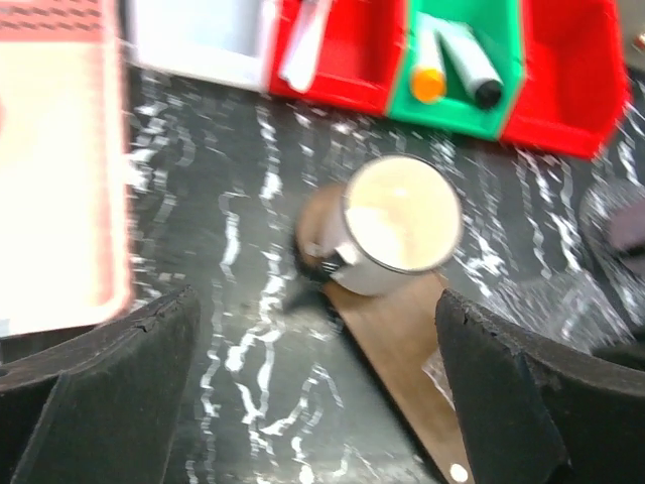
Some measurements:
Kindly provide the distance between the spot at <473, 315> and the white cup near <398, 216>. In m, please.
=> 0.186 meters
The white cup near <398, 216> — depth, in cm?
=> 29.7 centimeters
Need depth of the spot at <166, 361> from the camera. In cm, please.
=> 11.8 centimeters
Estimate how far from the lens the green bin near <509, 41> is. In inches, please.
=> 17.0 inches
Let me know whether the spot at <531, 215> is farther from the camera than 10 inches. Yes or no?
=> Yes
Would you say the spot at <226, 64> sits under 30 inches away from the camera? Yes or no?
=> Yes
